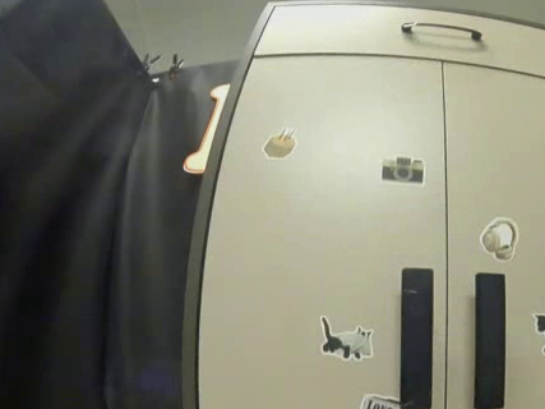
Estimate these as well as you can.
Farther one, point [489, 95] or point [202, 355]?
point [489, 95]
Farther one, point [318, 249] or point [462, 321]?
point [318, 249]
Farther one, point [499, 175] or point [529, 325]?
point [499, 175]
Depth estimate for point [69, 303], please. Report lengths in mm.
781 millimeters
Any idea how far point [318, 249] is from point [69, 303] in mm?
642 millimeters
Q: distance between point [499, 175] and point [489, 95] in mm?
134 millimeters
